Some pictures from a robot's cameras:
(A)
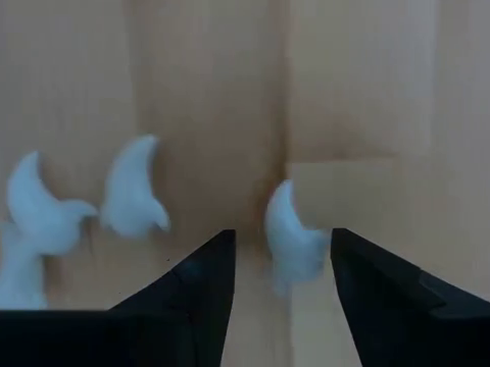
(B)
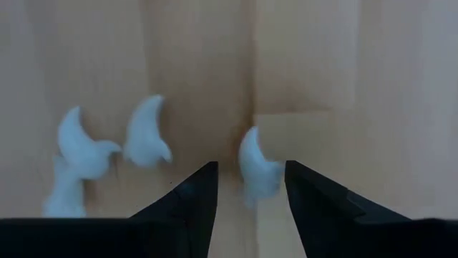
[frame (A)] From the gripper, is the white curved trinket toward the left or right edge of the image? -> left
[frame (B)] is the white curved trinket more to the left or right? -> left
